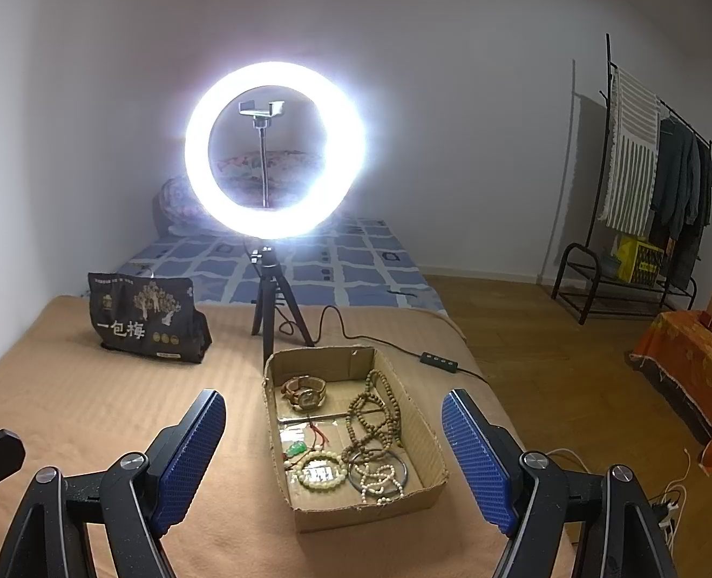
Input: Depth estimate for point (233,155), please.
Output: 117.9 centimetres
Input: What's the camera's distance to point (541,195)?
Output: 178.8 centimetres
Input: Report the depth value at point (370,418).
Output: 44.0 centimetres
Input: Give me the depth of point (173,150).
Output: 121.9 centimetres
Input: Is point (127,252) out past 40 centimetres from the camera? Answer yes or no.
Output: Yes
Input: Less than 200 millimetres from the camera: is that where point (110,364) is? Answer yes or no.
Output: No
